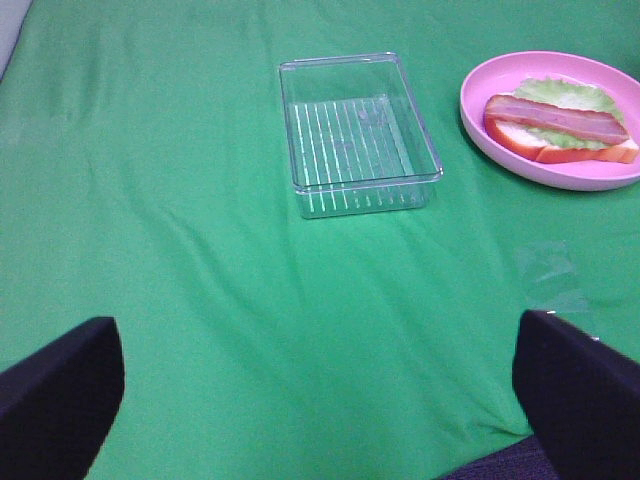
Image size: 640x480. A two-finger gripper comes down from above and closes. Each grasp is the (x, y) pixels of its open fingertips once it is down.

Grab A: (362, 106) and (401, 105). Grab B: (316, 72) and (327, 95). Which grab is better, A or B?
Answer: B

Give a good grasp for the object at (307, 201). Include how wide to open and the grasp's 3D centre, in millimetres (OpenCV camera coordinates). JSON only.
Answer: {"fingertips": [[388, 131], [435, 130]], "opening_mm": 48, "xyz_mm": [97, -89, 509]}

